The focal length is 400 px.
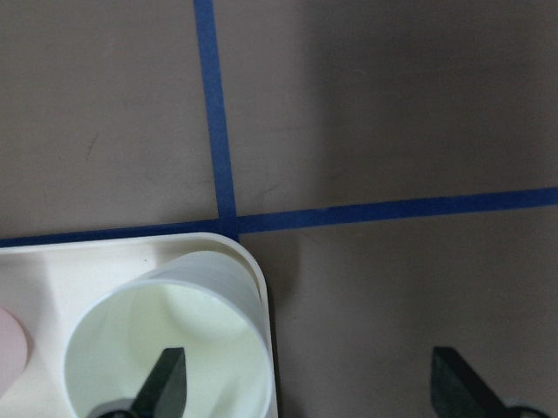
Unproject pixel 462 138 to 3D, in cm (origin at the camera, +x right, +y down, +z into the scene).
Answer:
(9.6, -3.9, 21.4)

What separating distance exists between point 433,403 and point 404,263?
3.58 inches

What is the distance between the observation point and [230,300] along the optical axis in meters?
0.152

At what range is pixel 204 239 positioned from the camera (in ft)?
0.719

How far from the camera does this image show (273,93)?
212 millimetres

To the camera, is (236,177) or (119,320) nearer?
(119,320)

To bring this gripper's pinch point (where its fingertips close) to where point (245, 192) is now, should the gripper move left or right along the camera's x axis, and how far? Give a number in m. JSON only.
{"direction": "left", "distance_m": 0.032}

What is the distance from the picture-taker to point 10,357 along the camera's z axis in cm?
21.5

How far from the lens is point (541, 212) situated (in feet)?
0.722

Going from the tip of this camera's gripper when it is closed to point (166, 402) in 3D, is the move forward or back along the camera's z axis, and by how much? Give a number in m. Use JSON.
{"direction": "back", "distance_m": 0.041}

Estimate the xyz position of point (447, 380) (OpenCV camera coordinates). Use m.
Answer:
(0.054, 0.056, 0.132)

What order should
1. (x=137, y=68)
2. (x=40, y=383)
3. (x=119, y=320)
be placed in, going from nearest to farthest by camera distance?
(x=119, y=320)
(x=137, y=68)
(x=40, y=383)

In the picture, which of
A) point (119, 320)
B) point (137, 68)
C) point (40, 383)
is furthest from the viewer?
point (40, 383)

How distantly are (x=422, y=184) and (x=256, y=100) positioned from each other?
3.91 inches

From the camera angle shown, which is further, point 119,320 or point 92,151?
point 92,151

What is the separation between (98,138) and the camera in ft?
0.710

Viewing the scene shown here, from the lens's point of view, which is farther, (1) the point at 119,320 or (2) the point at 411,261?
(2) the point at 411,261

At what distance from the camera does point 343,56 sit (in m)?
0.209

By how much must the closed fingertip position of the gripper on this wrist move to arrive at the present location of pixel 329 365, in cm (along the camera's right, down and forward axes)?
(1.5, 3.3, 7.5)

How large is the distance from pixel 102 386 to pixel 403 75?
20.6 cm

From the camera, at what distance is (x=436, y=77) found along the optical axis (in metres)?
0.210

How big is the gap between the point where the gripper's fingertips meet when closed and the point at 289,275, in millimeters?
71

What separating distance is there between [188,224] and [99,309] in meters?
0.071

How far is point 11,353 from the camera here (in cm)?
21.7

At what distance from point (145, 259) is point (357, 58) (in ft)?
0.515

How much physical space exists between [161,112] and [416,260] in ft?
0.525

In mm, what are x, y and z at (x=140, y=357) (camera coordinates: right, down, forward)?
(-71, 74, 205)
